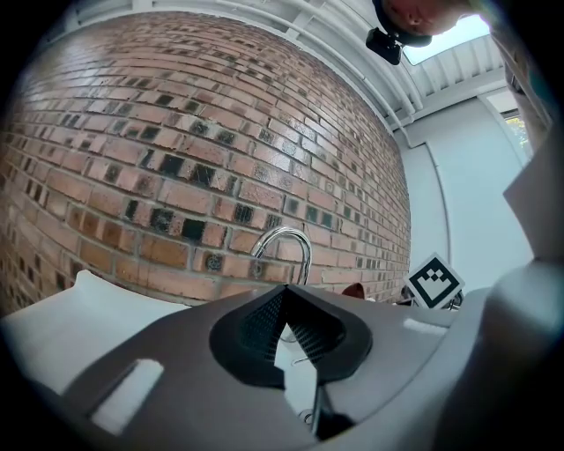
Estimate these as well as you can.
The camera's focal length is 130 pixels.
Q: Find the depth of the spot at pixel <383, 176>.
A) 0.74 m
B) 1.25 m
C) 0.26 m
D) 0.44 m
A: A)
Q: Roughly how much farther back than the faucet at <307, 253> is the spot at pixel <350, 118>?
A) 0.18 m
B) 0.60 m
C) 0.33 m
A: C)
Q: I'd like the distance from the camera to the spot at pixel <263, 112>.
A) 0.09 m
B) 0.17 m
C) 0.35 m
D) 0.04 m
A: C)
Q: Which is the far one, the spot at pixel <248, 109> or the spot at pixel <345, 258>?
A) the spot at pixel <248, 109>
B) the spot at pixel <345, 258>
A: B)
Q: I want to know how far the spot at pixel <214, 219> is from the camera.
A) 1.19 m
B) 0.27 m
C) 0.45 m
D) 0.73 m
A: B)
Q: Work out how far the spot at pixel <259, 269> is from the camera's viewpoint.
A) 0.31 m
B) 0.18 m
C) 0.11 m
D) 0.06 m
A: A)
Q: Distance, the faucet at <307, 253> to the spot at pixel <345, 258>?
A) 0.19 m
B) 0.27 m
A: B)
